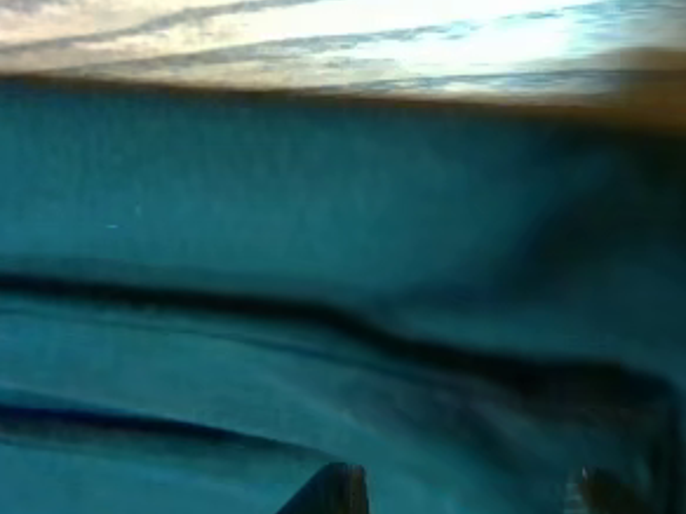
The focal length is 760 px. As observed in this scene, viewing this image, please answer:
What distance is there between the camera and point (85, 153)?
18.4 cm

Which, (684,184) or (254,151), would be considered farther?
(254,151)

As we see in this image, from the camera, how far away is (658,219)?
0.131 meters

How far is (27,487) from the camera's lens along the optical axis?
28.0 centimetres

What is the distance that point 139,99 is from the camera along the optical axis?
0.559 ft

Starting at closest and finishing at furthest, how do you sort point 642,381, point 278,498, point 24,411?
point 642,381, point 278,498, point 24,411

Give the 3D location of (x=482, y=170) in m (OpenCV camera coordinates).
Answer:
(0.027, -0.016, 0.142)

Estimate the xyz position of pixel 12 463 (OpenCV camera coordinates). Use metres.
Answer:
(-0.107, 0.068, 0.273)

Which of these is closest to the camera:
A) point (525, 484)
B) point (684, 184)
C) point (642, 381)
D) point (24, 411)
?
point (684, 184)

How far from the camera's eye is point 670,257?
0.134 meters

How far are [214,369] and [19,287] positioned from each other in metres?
0.062

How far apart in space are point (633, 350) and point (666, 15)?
0.068m

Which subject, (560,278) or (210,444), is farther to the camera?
(210,444)

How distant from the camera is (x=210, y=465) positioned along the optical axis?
0.229 m

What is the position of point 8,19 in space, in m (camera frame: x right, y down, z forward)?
(-0.071, -0.051, 0.174)

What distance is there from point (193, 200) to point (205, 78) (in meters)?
0.029

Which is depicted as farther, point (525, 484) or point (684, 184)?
point (525, 484)

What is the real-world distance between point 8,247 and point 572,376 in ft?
0.486

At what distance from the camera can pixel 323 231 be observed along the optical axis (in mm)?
166

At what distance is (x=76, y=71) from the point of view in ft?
0.570

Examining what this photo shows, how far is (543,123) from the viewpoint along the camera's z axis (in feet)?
0.435
